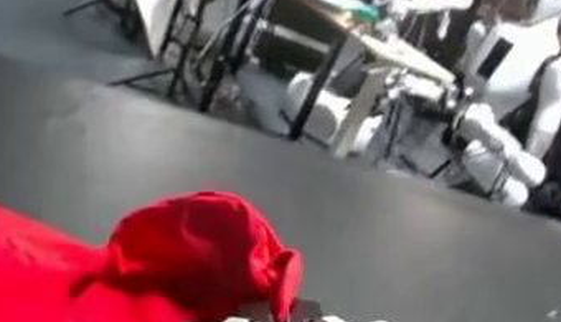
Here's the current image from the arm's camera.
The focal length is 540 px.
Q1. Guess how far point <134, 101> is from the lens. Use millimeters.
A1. 591 mm

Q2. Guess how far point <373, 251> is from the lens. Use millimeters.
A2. 547 mm

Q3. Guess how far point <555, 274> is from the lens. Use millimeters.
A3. 702 mm

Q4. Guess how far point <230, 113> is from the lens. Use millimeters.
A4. 2868 mm

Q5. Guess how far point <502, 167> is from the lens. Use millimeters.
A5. 1925 mm

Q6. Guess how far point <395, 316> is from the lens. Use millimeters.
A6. 466 mm

